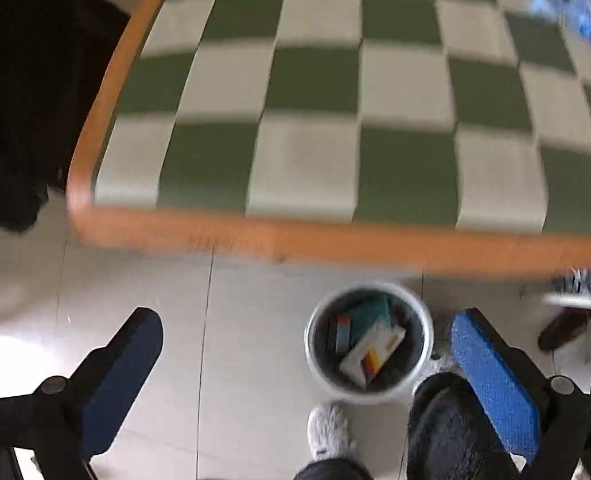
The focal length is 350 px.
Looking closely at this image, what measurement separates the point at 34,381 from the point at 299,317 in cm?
106.0

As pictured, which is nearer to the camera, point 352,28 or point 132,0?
point 352,28

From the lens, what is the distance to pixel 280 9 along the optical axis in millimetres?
272

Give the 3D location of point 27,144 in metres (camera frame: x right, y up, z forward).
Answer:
(-0.573, 0.188, 0.566)

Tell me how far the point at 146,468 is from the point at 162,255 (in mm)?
717

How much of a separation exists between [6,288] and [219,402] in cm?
100.1

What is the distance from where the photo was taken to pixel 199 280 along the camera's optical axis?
38.76 inches

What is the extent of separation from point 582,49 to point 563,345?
92.8 cm

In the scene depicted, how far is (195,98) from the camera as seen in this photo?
261 mm

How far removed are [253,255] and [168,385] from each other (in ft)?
2.83

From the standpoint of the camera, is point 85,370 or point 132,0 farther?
point 132,0

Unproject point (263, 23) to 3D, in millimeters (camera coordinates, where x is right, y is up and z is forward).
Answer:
(-30, 193, 270)

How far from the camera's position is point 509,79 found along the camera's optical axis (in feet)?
0.76

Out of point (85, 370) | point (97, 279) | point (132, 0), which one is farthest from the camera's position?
point (132, 0)

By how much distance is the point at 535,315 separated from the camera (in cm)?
84.7

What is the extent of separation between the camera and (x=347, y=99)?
0.24 m

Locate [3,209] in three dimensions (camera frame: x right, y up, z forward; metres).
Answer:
(-0.692, 0.054, 0.614)

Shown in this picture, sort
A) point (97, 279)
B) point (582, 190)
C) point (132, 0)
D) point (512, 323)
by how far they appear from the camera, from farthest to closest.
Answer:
point (132, 0), point (97, 279), point (512, 323), point (582, 190)

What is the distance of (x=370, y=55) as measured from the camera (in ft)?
0.82

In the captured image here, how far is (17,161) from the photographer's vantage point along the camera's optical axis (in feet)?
1.86

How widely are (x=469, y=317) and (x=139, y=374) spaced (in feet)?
0.34

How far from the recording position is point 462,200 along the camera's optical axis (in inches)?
8.74

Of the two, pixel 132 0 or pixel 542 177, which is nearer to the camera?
pixel 542 177
